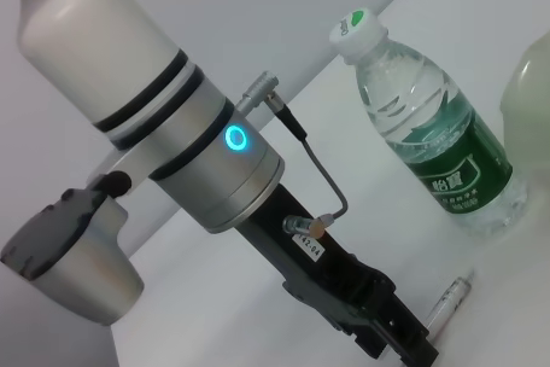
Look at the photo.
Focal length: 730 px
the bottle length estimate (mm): 180
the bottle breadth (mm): 59
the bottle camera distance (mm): 459
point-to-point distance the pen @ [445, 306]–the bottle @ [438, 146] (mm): 103
